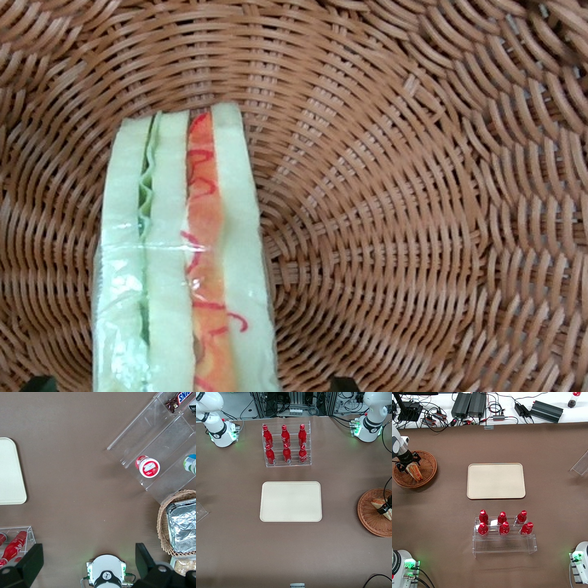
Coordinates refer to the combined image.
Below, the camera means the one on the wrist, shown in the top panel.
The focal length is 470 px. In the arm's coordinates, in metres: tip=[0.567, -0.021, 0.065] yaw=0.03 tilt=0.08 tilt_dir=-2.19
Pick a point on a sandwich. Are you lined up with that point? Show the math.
Sandwich: pixel (186, 338)
Where the gripper would land: (197, 385)
Offset right in the image ≈ 0.002 m
Offset up in the image ≈ 0.033 m
Image right, in the arm's axes = (cos(yaw), sin(yaw)) = (cos(0.03), sin(0.03)) = (1.000, 0.030)
Image up, in the arm's axes = (-sin(yaw), cos(yaw)) = (-0.030, 1.000)
Move = offset right × image right + offset up × image up = 0.002 × (1.000, 0.030) + 0.033 × (-0.030, 1.000) = (0.001, 0.033) m
New position = tip + move = (0.567, -0.021) + (0.001, 0.033) = (0.568, 0.012) m
Length of the move = √(0.001² + 0.033²) = 0.033 m
Lined up (within 0.02 m)? 0.033 ≥ 0.02, so no
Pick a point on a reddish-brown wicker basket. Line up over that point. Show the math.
Reddish-brown wicker basket: pixel (421, 180)
Where the gripper would land: (197, 385)
Offset right in the image ≈ 0.091 m
Offset up in the image ≈ 0.065 m
Image right, in the arm's axes = (cos(yaw), sin(yaw)) = (cos(0.03), sin(0.03)) = (1.000, 0.030)
Image up, in the arm's axes = (-sin(yaw), cos(yaw)) = (-0.030, 1.000)
Move = offset right × image right + offset up × image up = 0.091 × (1.000, 0.030) + 0.065 × (-0.030, 1.000) = (0.089, 0.068) m
New position = tip + move = (0.567, -0.021) + (0.089, 0.068) = (0.656, 0.047) m
Length of the move = √(0.089² + 0.068²) = 0.112 m
Lined up to begin with (within 0.02 m)? 0.112 ≥ 0.02, so no
